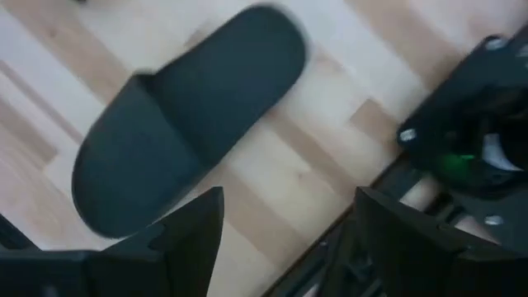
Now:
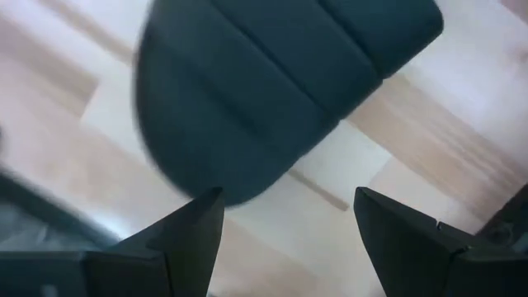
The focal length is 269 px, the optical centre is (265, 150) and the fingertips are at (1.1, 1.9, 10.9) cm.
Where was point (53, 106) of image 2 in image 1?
[24, 162]
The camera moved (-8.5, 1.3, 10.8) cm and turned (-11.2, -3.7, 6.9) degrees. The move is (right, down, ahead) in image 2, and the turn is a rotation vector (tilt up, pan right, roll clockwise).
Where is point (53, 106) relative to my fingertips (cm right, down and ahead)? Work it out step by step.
In image 1: (24, 162)
Lens distortion: small, but the shift is too small to rely on once the turn is undone
Estimated depth: about 15.3 cm
Right of the camera: about -12.2 cm
Down from the camera: about -2.6 cm
From the fingertips = (right, down, depth) - fingertips = (-12.2, -2.6, 15.3) - (1.1, 1.9, 10.9) = (-13.3, -4.5, 4.4) cm
Is that point where the fingertips would close? no
